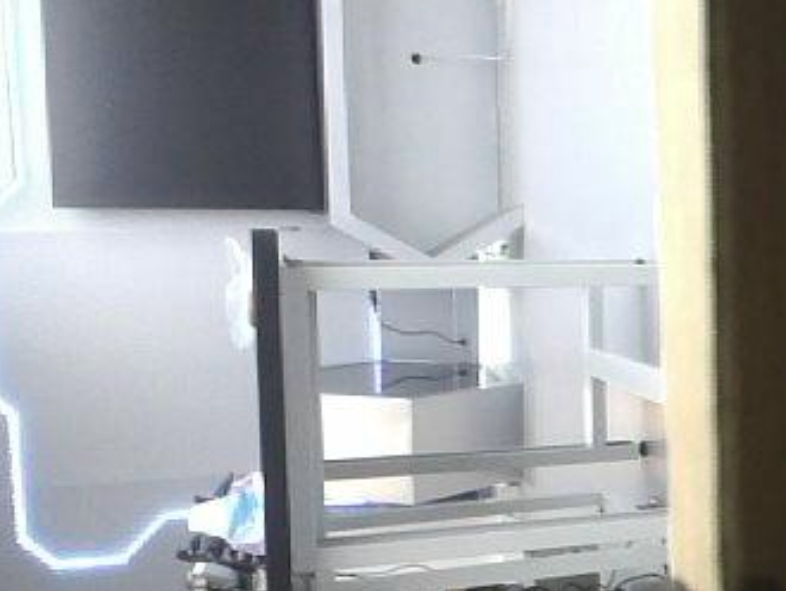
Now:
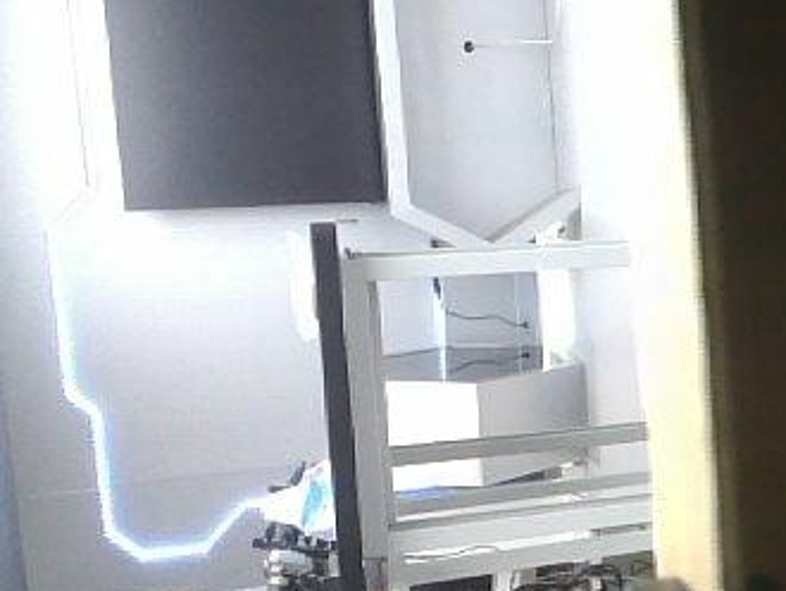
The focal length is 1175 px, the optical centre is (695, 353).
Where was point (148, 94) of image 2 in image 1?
[83, 91]
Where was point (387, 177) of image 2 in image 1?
[327, 186]
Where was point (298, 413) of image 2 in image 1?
[226, 423]
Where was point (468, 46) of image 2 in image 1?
[415, 58]
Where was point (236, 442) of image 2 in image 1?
[160, 450]
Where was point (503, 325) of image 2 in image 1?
[440, 341]
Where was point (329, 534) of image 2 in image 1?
[257, 548]
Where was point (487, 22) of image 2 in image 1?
[435, 35]
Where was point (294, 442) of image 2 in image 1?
[219, 453]
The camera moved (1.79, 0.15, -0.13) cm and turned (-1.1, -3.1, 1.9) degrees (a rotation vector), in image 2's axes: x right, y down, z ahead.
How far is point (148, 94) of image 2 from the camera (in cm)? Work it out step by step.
Same point in image 1: (83, 91)
Lens distortion: small
Without the rotation = (83, 91) rotated by (1.1, 3.1, -1.9) degrees = (151, 93)
Parallax in x = 151 - 148 = 3 px, too small to triangulate
Depth ~ 562.3 cm
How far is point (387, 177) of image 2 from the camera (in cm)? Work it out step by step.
Same point in image 1: (327, 186)
Lens distortion: small
Without the rotation = (327, 186) rotated by (1.1, 3.1, -1.9) degrees = (389, 177)
Parallax in x = 389 - 387 = 2 px, too small to triangulate
Depth ~ 582.2 cm
